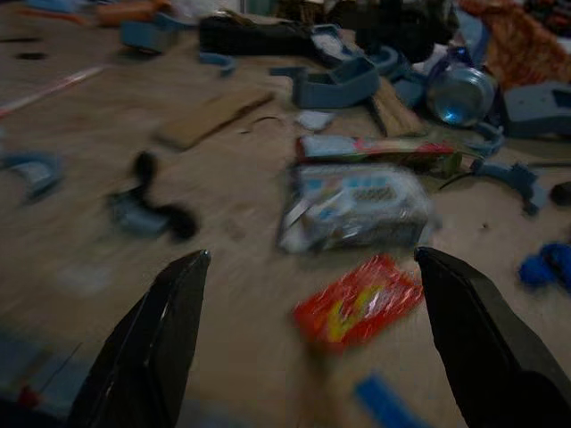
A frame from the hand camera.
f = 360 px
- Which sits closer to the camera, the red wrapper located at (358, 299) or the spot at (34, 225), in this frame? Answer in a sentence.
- It's the red wrapper located at (358, 299).
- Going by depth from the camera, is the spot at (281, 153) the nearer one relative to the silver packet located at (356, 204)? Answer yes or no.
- No
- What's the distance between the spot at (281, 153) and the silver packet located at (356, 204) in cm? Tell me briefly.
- Around 10.8 centimetres, point to point.
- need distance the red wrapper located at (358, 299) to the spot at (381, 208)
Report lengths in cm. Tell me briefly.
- Just about 6.9 centimetres.
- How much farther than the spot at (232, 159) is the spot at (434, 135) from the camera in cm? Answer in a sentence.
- It's 6.6 centimetres farther away.
